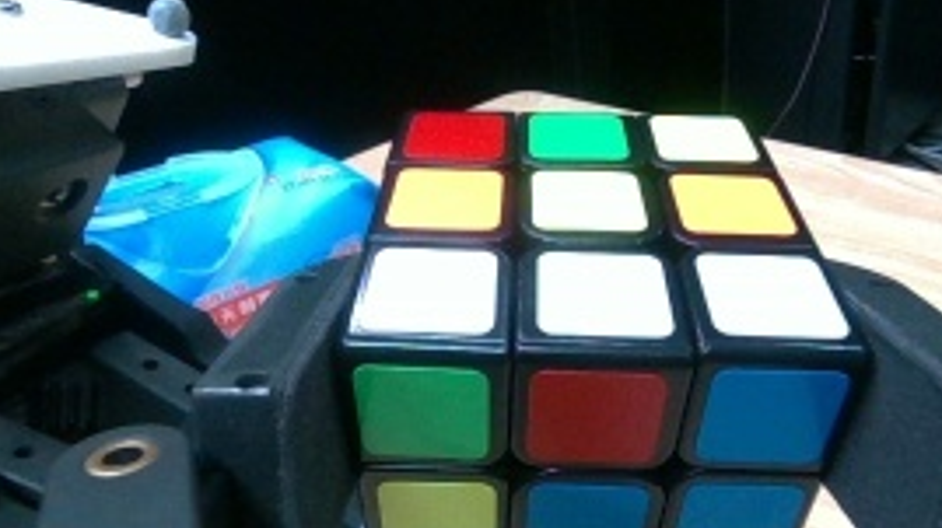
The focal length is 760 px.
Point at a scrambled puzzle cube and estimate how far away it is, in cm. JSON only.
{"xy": [604, 351], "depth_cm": 6.9}
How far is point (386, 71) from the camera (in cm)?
111.4
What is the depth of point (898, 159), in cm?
178.8
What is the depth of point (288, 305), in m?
0.076
